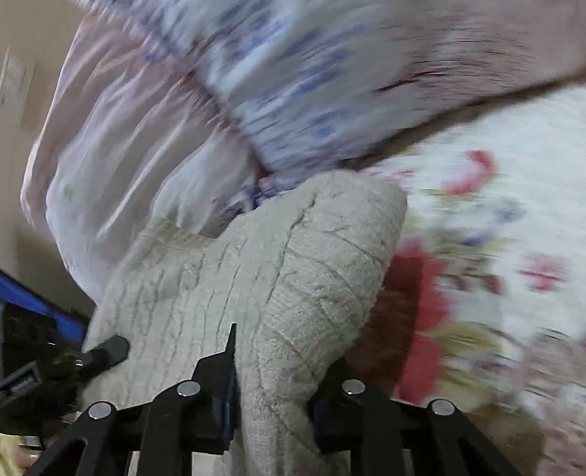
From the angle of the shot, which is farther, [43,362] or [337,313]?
[43,362]

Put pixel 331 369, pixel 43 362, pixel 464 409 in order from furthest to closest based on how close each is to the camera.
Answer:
pixel 43 362 → pixel 464 409 → pixel 331 369

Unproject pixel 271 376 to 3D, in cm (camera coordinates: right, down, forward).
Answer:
(-0.6, 4.0, 7.9)

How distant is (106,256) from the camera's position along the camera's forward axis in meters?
0.38

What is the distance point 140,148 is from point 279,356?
0.29 m

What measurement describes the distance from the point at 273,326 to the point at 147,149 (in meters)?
0.28

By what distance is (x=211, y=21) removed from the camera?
194 mm

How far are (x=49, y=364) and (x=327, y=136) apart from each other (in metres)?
0.29

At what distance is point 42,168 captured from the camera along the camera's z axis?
0.976 feet

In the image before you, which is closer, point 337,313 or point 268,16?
point 337,313

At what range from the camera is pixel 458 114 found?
8.38 inches

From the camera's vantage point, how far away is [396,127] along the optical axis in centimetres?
23.5

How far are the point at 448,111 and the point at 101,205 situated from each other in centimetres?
40.0

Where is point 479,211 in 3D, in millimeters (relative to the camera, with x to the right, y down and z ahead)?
(120, -19, 162)

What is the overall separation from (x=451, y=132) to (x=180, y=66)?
26.7 centimetres

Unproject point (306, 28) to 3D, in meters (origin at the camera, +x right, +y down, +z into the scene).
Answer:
(0.013, -0.155, 0.178)

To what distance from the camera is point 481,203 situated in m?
0.16

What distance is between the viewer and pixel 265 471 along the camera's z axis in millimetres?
64

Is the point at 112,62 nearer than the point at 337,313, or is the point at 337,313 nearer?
the point at 337,313

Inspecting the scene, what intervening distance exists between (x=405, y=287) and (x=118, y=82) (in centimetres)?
33.5

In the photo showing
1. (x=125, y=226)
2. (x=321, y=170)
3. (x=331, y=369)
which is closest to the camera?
(x=331, y=369)

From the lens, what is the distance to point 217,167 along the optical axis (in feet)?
0.98

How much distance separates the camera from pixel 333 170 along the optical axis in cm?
28.4
